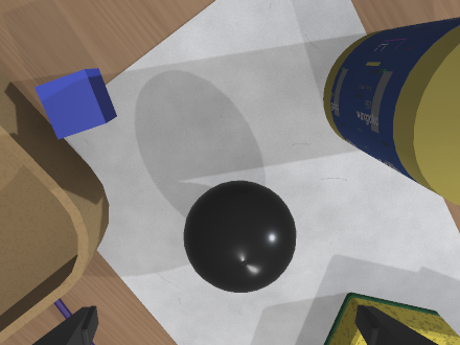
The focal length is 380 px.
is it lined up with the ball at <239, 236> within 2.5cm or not yes
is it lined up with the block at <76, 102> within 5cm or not no
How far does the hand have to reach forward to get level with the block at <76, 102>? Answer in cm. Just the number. 9.4
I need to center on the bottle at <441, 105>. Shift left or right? right
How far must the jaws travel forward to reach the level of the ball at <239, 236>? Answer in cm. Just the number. 5.7
